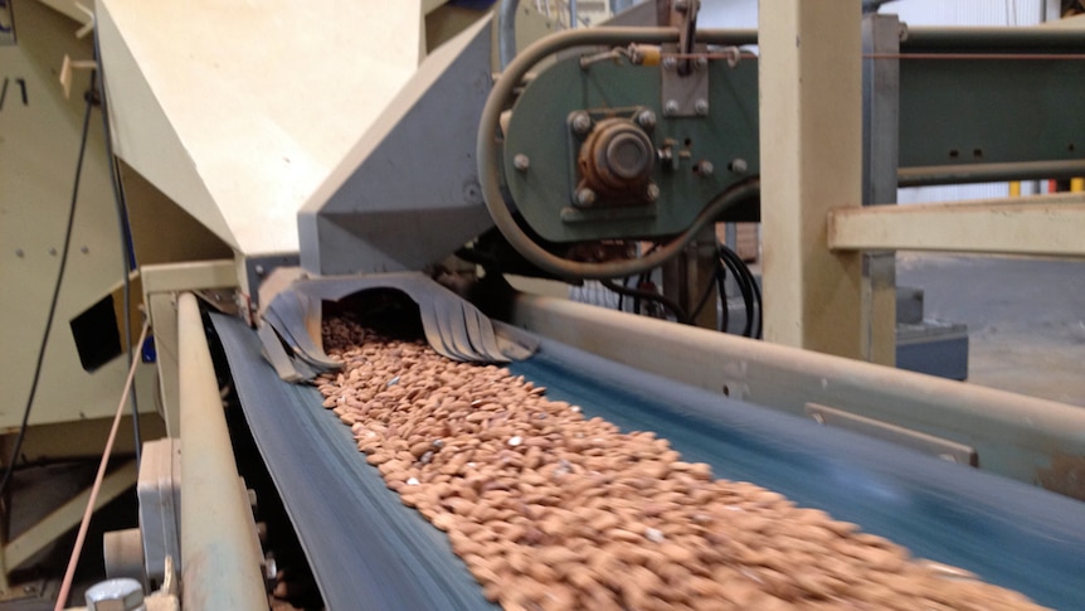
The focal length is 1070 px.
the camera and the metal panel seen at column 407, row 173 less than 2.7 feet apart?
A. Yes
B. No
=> B.
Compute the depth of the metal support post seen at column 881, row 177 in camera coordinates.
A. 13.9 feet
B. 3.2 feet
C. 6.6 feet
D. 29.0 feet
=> C.
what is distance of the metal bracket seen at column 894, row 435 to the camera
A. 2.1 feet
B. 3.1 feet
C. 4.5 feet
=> C.
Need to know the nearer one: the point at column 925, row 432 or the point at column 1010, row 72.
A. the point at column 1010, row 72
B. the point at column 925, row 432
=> B.
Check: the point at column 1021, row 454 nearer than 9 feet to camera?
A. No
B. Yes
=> B.
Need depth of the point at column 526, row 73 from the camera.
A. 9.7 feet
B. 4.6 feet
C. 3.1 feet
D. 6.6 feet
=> D.
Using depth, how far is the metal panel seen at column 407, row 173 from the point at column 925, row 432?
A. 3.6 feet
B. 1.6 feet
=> A.
